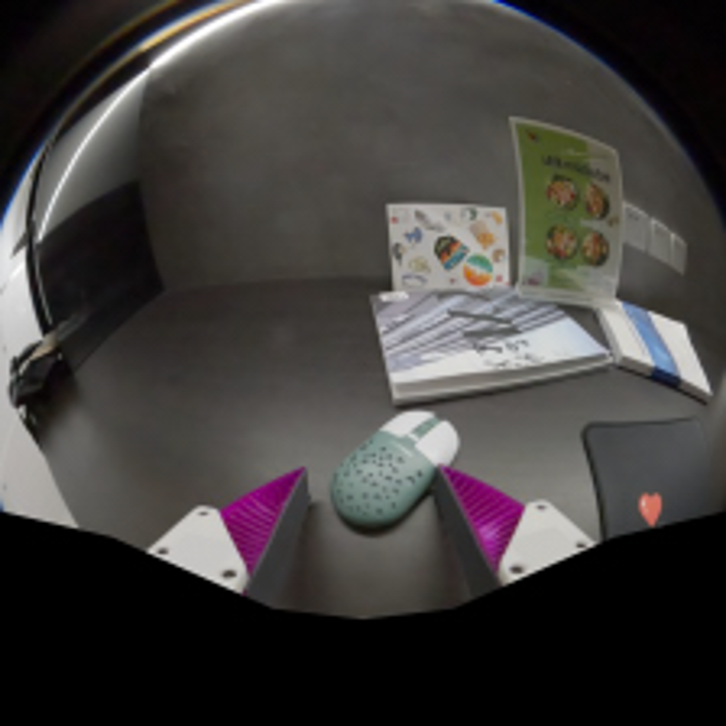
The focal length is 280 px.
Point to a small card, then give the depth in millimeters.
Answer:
[448,244], 431 millimeters

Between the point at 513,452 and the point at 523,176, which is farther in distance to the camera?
the point at 523,176

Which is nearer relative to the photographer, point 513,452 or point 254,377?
point 513,452

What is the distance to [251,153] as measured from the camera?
0.43 metres

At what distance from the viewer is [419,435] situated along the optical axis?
18.4cm

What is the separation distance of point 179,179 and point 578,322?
91.6 centimetres

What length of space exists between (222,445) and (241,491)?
0.193 ft

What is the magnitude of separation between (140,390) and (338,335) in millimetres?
308

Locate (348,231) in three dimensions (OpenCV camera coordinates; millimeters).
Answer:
(-29, -249, 502)

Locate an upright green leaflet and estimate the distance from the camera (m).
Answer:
[568, 202], 0.295 m

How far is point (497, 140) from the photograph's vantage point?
32.4 cm

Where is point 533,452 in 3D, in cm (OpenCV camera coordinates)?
(14.6, 7.7, 20.3)

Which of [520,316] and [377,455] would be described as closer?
[377,455]

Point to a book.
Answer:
(666, 348)

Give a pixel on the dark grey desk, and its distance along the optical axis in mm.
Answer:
[260,374], 324 mm

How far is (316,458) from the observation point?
22.4 centimetres

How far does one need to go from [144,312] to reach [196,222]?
0.925 ft

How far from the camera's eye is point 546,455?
0.649ft

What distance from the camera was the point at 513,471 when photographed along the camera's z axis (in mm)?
192

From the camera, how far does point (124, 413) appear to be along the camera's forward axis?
10.85 inches

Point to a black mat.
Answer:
(623, 461)

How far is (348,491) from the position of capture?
6.29 inches

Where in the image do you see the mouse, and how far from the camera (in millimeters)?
(384,478), 160 millimeters
